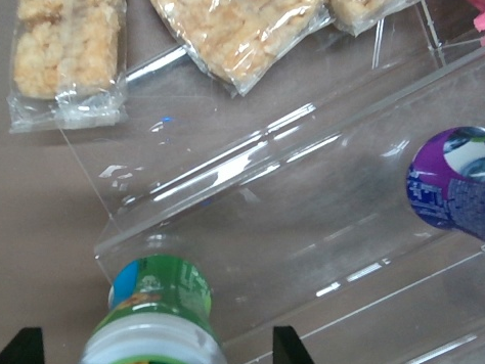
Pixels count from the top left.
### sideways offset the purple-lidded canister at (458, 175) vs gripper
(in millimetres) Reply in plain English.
Roughly 121 millimetres to the right for the purple-lidded canister at (458, 175).

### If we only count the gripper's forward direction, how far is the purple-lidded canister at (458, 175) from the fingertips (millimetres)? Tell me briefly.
Looks like 13 millimetres.

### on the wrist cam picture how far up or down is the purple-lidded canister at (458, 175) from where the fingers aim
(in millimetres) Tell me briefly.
Target offset 61 millimetres up.

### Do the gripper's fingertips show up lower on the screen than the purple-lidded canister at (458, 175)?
Yes.

